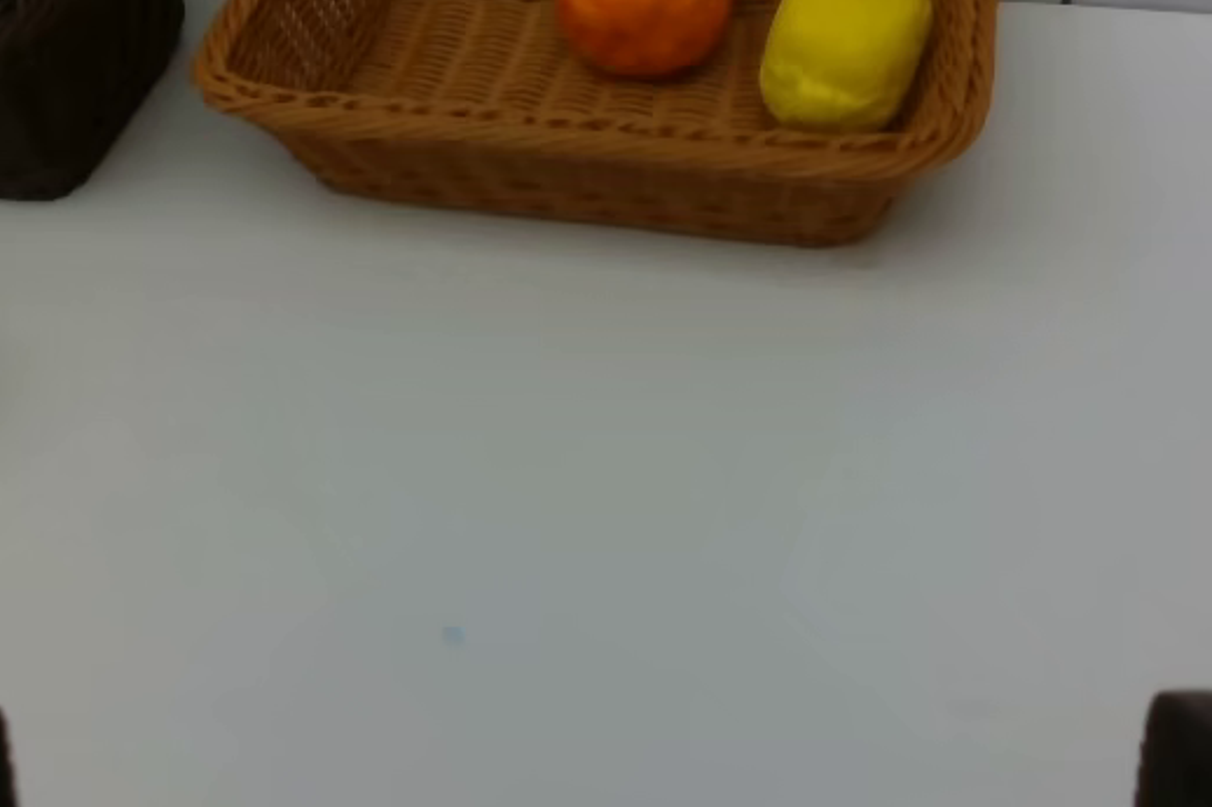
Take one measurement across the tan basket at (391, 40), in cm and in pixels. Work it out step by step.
Actual span ~ 29.7 cm
Opposite edges: (213, 29), (994, 64)
Apparent span = sqrt((994 - 213)**2 + (64 - 29)**2) = 782 px
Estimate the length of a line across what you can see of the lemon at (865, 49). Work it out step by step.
Actual span ~ 5.7 cm
Opposite edges: (774, 18), (916, 66)
Apparent span = sqrt((916 - 774)**2 + (66 - 18)**2) = 150 px
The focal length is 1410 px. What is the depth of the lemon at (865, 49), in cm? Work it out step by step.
Depth = focal length * actual span / apparent span = 1410 * 5.7 / 150 = 53.6 cm
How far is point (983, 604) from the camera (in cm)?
43.4
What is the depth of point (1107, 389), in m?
0.49
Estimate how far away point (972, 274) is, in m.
0.53
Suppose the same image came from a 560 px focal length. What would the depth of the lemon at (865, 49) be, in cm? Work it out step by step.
Depth = focal length * actual span / apparent span = 560 * 5.7 / 150 = 21.3 cm
